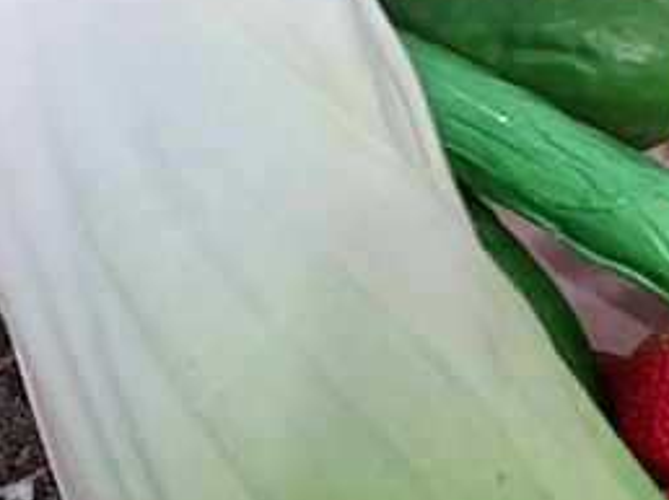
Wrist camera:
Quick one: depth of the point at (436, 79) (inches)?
7.9 inches.
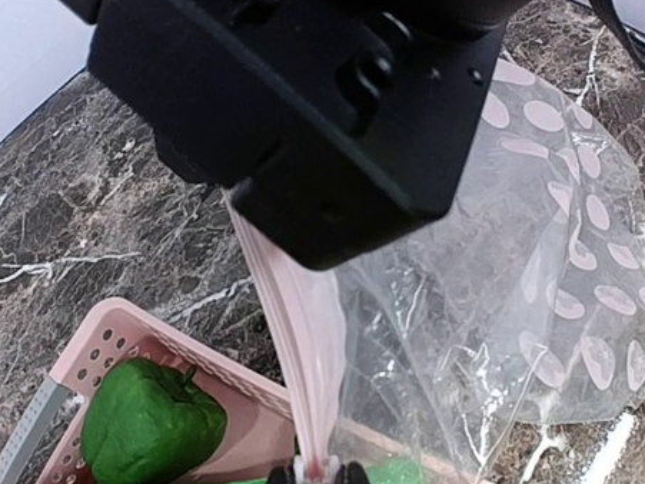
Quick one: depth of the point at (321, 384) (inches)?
3.8 inches.
